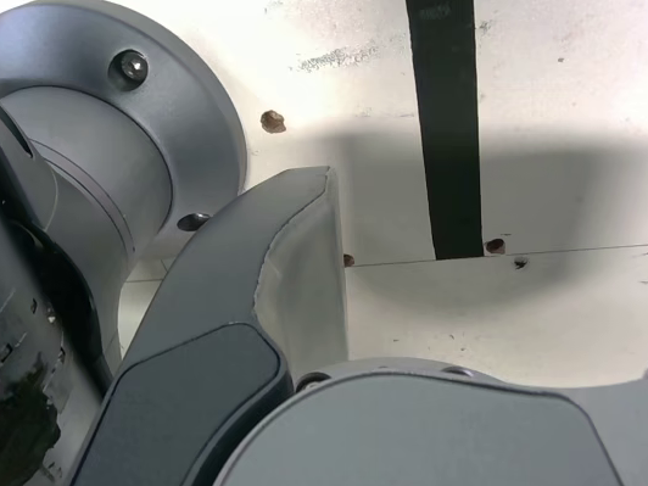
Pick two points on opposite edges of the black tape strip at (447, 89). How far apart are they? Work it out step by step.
Actual size ≈ 2.0 cm
Opposite edges: (416, 91), (476, 88)
Size in pixels = √((476 − 416)² + (91 − 88)²) = 60 px
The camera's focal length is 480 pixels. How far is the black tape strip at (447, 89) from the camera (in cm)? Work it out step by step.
Distance = focal length × actual size ÷ size in pixels = 480 × 2.0 ÷ 60 = 16.0 cm
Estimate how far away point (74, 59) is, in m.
0.151
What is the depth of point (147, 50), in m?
0.152
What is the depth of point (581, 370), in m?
0.240
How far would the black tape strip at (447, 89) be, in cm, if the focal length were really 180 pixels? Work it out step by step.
Distance = focal length × actual size ÷ size in pixels = 180 × 2.0 ÷ 60 = 6.0 cm
